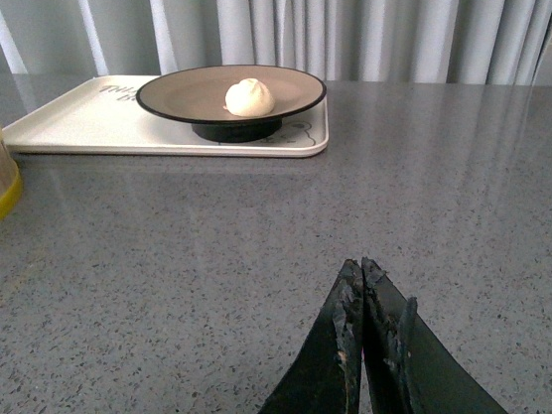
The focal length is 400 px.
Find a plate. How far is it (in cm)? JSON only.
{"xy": [189, 95], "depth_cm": 51.8}
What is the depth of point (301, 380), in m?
0.061
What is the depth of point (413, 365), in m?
0.064
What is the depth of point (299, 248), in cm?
30.4
